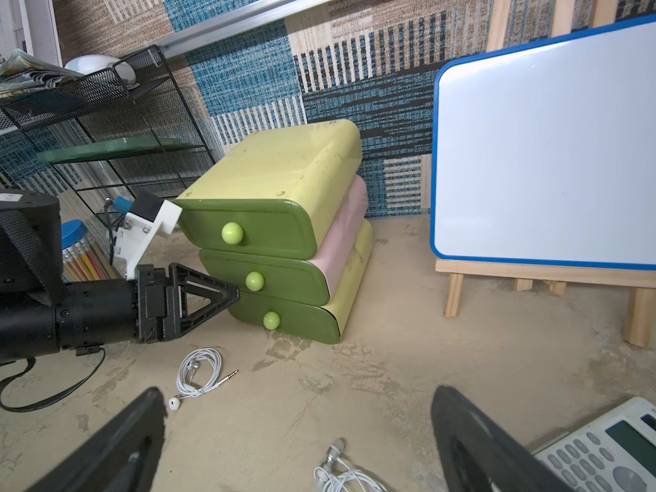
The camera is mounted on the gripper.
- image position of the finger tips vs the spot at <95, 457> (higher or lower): higher
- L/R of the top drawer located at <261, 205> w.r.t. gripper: left
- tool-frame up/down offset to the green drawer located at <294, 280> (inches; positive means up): -4.0
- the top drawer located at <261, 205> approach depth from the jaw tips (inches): 8.4
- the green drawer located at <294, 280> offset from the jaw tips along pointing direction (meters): 0.228
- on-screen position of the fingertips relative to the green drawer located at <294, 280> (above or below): below
